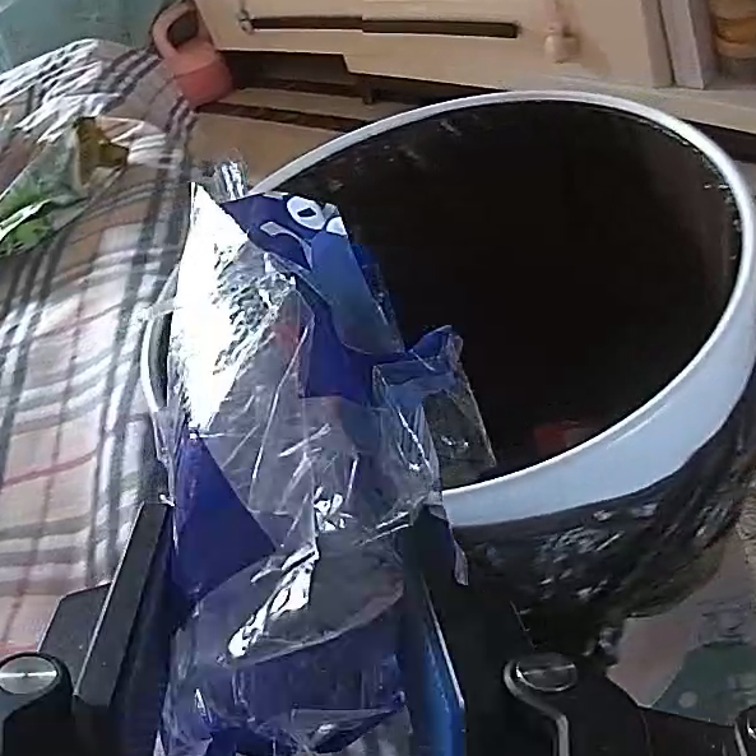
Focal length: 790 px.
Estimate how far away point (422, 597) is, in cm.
9.1
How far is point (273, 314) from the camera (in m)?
0.127
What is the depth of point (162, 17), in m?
1.790
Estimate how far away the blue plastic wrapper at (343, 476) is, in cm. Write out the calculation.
Actual size ≈ 3.9 cm
Endpoints: (170, 478), (438, 476)
Size in pixels = √((438 - 170)² + (478 - 476)²) = 268 px
Distance = focal length · actual size / size in pixels = 790 · 3.9 / 268 = 11.5 cm
